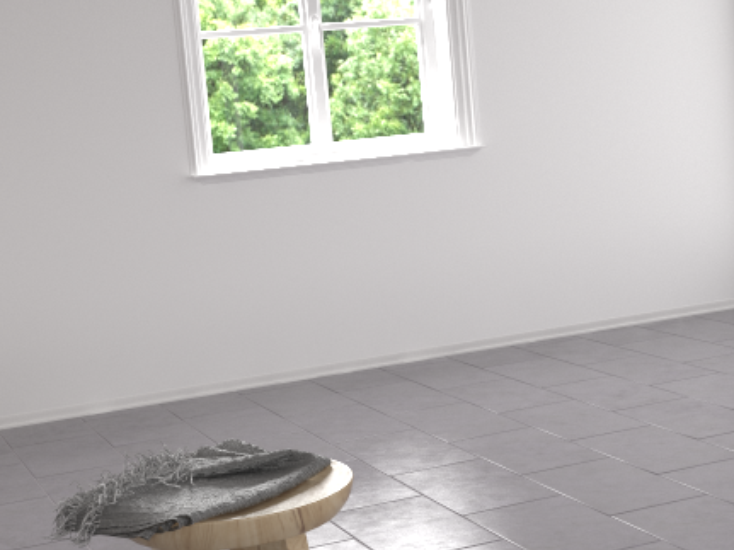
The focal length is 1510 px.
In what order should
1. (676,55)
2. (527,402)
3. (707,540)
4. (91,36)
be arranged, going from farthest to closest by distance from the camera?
1. (676,55)
2. (91,36)
3. (527,402)
4. (707,540)

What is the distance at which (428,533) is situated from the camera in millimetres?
3876

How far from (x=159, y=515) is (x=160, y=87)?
3485 mm

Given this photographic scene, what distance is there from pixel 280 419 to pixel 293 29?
169 centimetres

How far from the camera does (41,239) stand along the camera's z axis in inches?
222

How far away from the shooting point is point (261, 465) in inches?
109

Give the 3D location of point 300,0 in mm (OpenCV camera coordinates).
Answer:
(-269, -1114, 6136)

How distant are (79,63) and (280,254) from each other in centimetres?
107

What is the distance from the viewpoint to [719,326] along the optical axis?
6.40 meters

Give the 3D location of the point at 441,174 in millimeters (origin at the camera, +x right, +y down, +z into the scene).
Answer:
(310, -415, 6220)

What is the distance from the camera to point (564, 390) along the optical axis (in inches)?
213

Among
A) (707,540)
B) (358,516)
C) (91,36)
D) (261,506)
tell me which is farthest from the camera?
(91,36)

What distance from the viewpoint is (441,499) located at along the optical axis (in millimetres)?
4176

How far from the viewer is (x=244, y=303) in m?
5.96

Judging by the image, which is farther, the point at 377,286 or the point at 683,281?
the point at 683,281

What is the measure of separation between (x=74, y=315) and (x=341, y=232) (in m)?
1.11

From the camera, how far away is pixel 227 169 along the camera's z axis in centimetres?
606

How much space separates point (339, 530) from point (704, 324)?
9.72 feet

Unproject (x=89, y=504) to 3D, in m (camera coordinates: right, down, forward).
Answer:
(-0.47, 0.39, 2.58)

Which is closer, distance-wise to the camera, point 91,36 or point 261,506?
point 261,506

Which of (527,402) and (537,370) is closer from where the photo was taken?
(527,402)

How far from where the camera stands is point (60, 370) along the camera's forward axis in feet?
18.8

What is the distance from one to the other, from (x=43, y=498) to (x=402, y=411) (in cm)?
133
